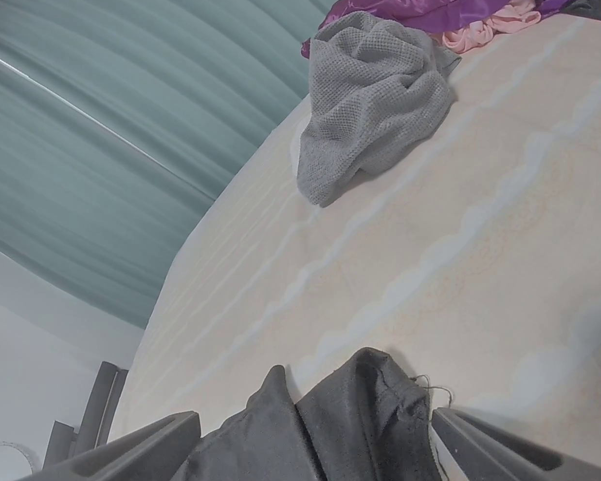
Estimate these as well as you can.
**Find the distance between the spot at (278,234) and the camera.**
About 31.2 centimeters from the camera.

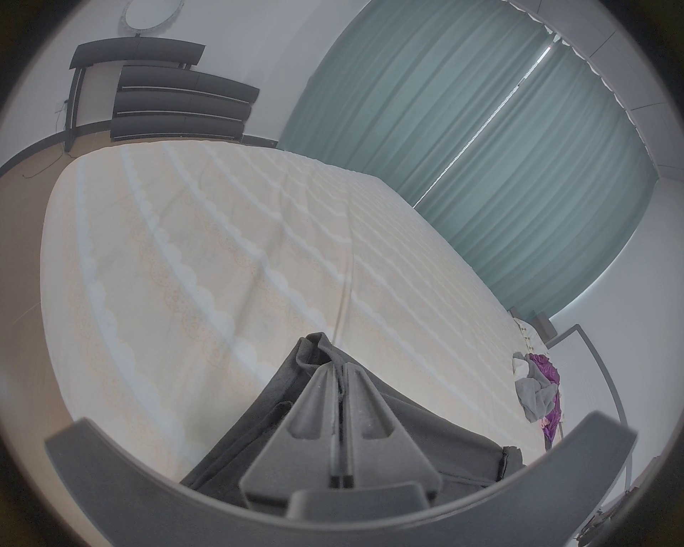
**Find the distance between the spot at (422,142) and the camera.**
About 123.5 centimeters from the camera.

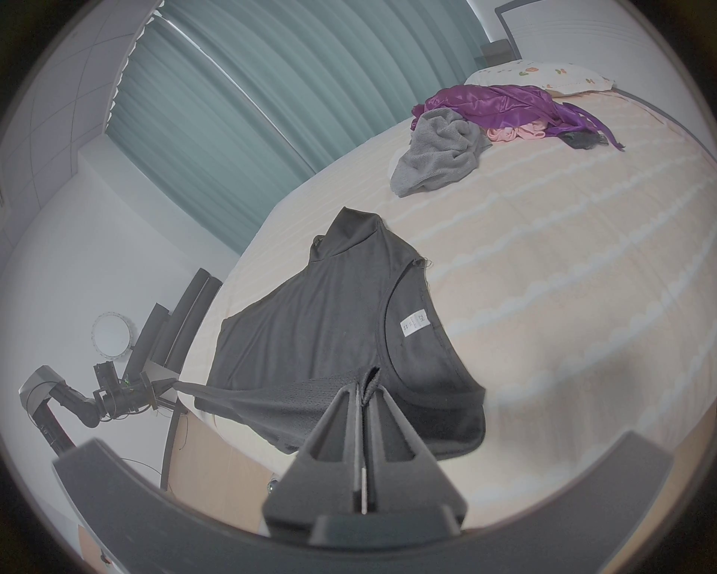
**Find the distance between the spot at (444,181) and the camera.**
About 30.6 centimeters from the camera.

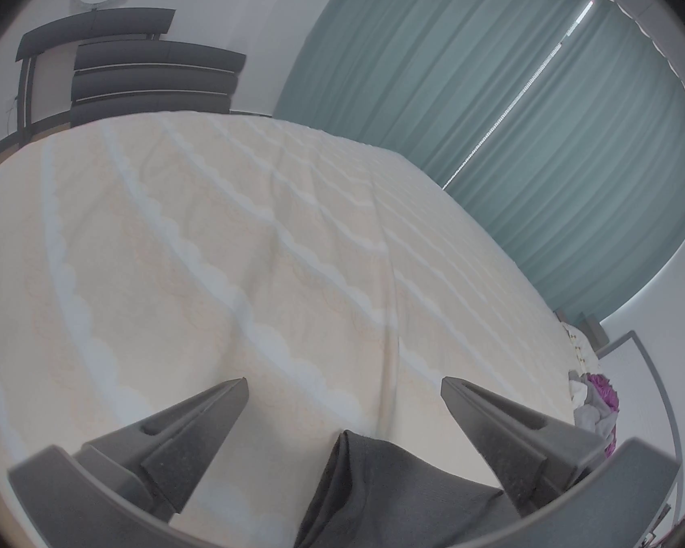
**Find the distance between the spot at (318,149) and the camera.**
About 37.8 centimeters from the camera.

